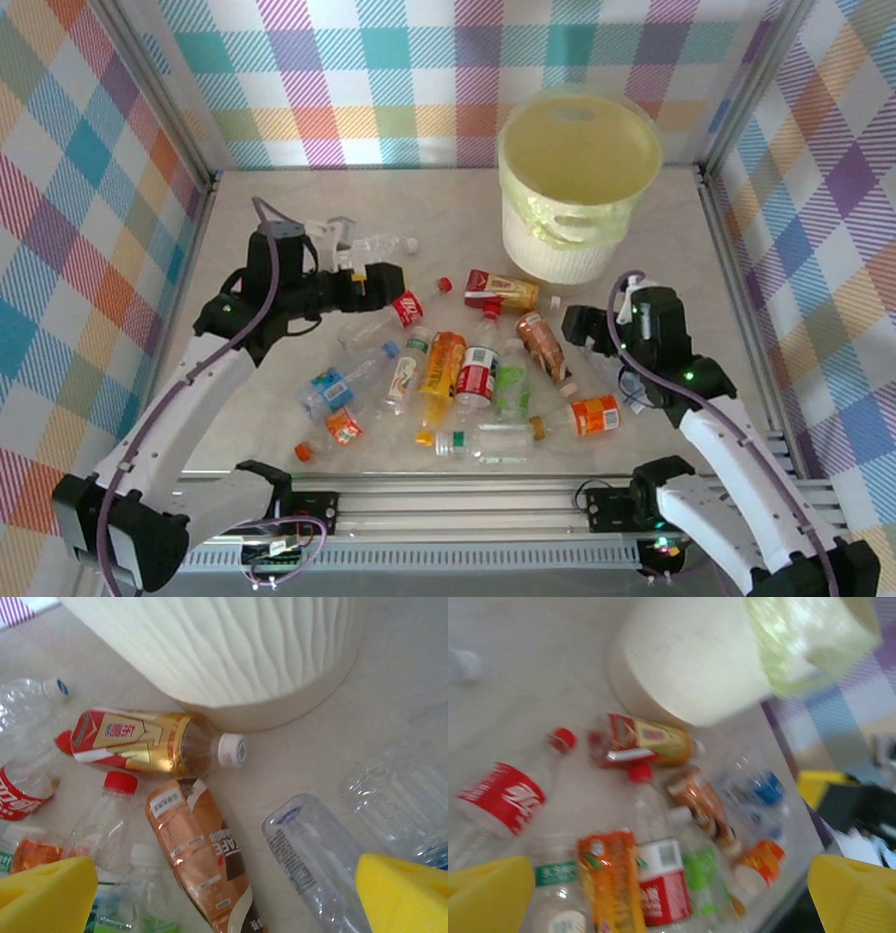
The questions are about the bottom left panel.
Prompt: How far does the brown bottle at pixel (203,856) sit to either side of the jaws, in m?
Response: Maybe 0.015 metres left.

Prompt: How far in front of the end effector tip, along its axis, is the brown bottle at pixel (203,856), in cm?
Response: Approximately 8.4 centimetres.

